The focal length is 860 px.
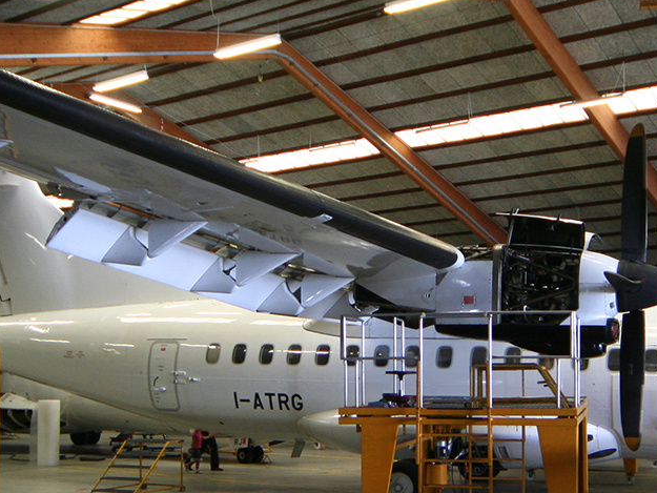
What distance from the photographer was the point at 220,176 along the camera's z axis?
7.02 metres

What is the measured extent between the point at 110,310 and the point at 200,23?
8713 mm

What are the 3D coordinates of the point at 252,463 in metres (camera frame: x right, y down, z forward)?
(-1.76, 5.14, 20.15)

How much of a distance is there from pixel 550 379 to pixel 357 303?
2.43m

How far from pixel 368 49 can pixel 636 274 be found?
1617cm

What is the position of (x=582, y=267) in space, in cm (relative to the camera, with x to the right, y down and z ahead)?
(277, 23, 908)

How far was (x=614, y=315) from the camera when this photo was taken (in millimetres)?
9227

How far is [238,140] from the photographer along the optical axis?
97.2ft

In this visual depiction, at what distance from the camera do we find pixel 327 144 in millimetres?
28549

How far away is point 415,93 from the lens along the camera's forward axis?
25296 mm

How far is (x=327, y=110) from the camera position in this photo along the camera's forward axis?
2707 cm

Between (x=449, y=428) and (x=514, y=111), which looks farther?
(x=514, y=111)

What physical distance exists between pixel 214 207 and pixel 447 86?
1767 cm

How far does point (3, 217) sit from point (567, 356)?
10.7 m

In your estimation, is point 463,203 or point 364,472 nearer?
point 364,472

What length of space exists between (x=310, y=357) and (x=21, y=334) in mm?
5584

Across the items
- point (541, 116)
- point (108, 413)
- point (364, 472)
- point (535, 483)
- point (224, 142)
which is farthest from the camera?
point (224, 142)

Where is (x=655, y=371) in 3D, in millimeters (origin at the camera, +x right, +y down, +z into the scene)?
(4609, 1754, 11557)

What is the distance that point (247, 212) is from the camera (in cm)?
807

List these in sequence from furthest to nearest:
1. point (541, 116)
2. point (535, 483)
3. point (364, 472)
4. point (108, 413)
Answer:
point (541, 116)
point (108, 413)
point (535, 483)
point (364, 472)

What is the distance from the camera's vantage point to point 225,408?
14124 millimetres

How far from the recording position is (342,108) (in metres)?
26.1

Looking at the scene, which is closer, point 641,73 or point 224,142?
point 641,73
